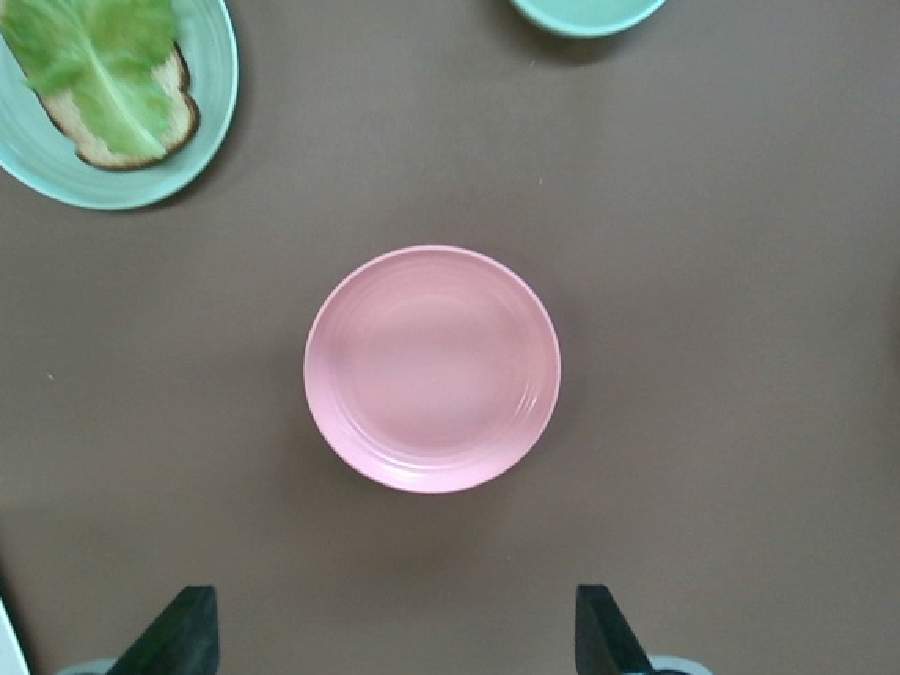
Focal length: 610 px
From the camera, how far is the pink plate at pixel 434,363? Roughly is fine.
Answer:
491 millimeters.
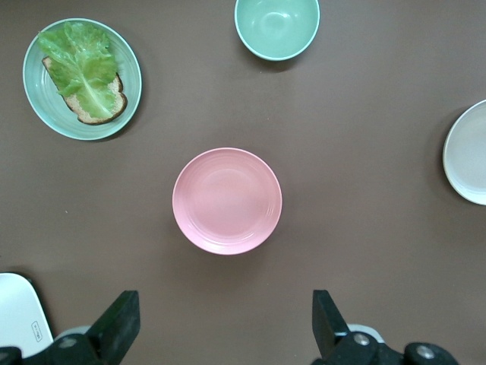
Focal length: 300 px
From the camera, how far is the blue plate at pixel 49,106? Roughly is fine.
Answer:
514 millimeters.
